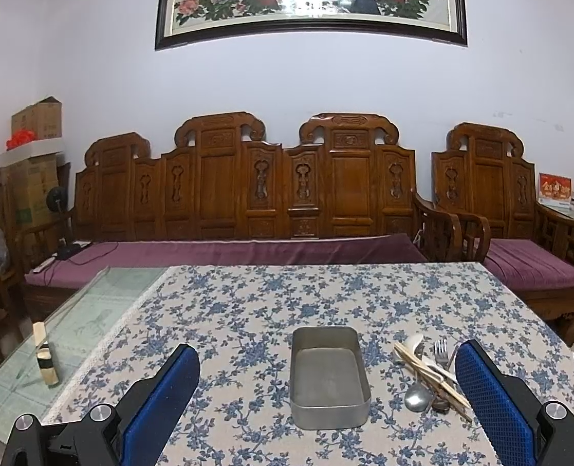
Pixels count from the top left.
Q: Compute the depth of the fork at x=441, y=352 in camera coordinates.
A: 54.9 cm
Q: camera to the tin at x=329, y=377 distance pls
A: 52.0 cm
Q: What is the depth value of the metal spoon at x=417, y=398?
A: 44.3 cm
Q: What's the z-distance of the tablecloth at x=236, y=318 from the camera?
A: 72.9 cm
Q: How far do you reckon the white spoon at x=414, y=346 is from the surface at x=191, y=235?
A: 142.3 cm
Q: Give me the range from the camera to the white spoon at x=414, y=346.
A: 53.9 cm
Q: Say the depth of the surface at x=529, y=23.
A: 124.1 cm
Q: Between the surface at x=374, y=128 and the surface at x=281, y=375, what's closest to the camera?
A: The surface at x=281, y=375
